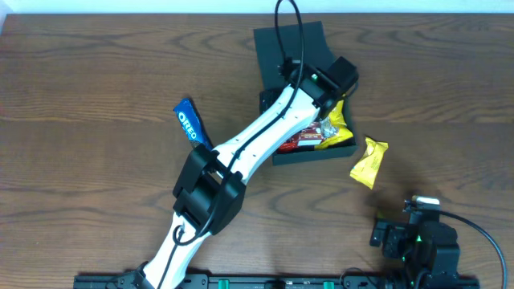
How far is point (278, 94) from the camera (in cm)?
74.2
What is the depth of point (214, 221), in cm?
51.9
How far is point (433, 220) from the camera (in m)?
0.61
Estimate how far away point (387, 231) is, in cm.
69.8
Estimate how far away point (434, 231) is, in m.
0.58
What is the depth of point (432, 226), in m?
0.59
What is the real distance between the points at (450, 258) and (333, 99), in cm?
29.8
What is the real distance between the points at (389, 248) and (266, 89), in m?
0.40
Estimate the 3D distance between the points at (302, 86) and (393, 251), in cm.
37.9
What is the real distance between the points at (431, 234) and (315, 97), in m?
0.28
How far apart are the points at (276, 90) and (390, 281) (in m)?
0.43
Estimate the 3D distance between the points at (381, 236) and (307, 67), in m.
0.37
